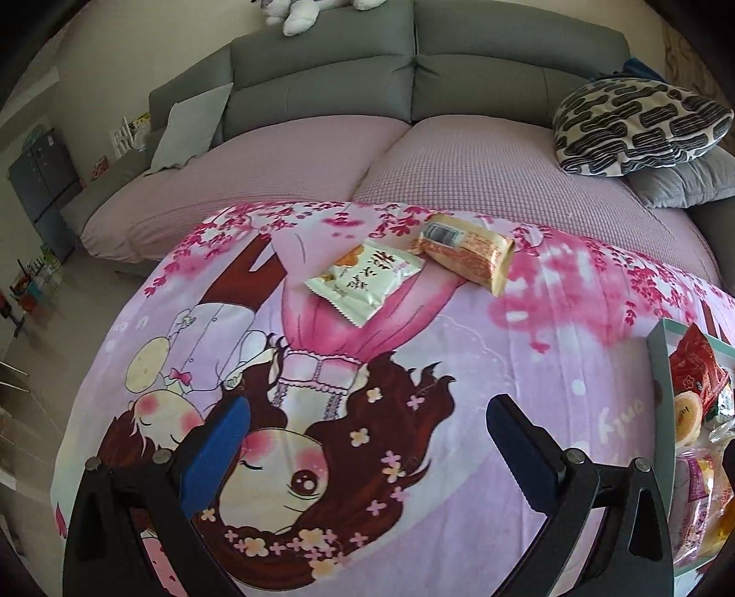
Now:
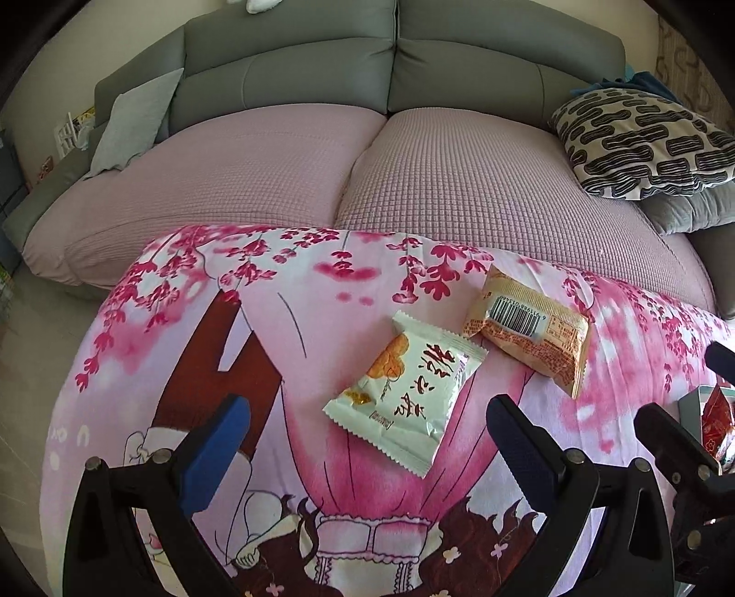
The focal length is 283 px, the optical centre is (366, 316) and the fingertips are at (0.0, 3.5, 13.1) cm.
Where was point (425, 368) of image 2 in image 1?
[372, 262]
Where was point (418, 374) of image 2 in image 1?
[367, 265]
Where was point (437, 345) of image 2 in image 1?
[383, 252]
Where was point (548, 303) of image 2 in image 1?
[470, 226]
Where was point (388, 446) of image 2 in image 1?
[341, 305]
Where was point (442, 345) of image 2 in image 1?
[388, 252]
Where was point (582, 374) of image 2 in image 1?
[507, 280]
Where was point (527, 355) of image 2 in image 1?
[456, 264]
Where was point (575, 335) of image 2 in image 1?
[489, 244]
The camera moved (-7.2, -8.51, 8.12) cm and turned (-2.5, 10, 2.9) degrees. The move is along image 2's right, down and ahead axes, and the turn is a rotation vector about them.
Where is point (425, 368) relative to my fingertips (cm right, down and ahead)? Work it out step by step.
In image 1: (372, 262)
Lens distortion: small
With the camera's turn undone = (372, 262) rotated by (2.5, -10, -2.9) degrees = (319, 249)
Disparity in y = 249 - 368 = -119 px
Pixels from centre = 249 - 316 = -67 px
Depth = (focal length * move down - pixels from centre * move ahead) / disparity = (283 * (-8.51) - (-67) * 8.12) / (-119) = (-2408.33 - (-544.04)) / (-119) = -1864.29 / (-119) = 15.7 cm
Right of the camera: about 3.4 cm
Down from the camera: about 3.0 cm
From the fingertips = (right, down, depth) - fingertips = (3.4, 3.0, 15.7) - (0.0, 3.5, 13.1) = (3.4, -0.5, 2.6) cm
Would closing now pinch that exact spot? no
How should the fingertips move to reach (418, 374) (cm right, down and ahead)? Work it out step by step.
In image 1: (367, 265)
Lens distortion: small
With the camera's turn undone = (367, 265) rotated by (2.5, -10, -2.9) degrees = (314, 252)
Disparity in y = 252 - 374 = -122 px
Pixels from centre = 252 - 316 = -64 px
Depth = (focal length * move down - pixels from centre * move ahead) / disparity = (283 * (-8.51) - (-64) * 8.12) / (-122) = (-2408.33 - (-519.68)) / (-122) = -1888.65 / (-122) = 15.5 cm
Right of the camera = (x - centre x) * depth / focal length = (418 - 366) * 15.5 / 283 = 2.8 cm
Down from the camera = (y - centre y) * depth / focal length = (374 - 316) * 15.5 / 283 = 3.2 cm
From the fingertips = (right, down, depth) - fingertips = (2.8, 3.2, 15.5) - (0.0, 3.5, 13.1) = (2.8, -0.3, 2.4) cm
Would closing now pinch that exact spot? no
